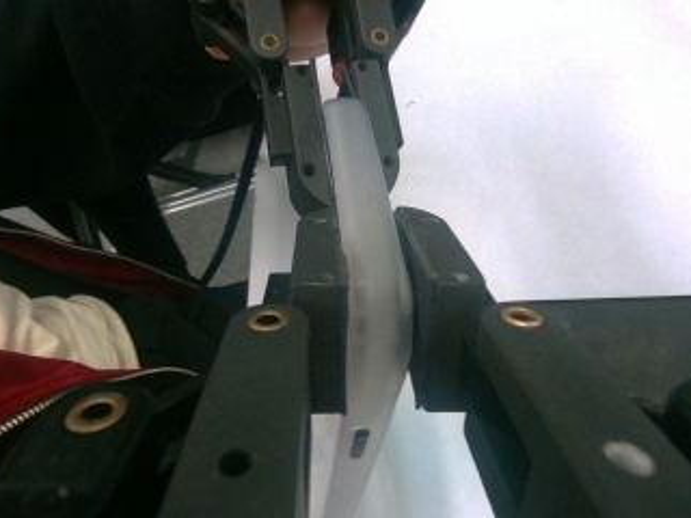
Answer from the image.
distance from camera to the spot at 268,348? A rough figure will do. Tell me briefly. It's 3 inches away.
Let me know the depth of the spot at 273,348. A rough figure will do. Tell me briefly. Its depth is about 3 inches.
Let me know the depth of the spot at 594,471. A rough figure will do. Tell me briefly. It's 2 inches away.
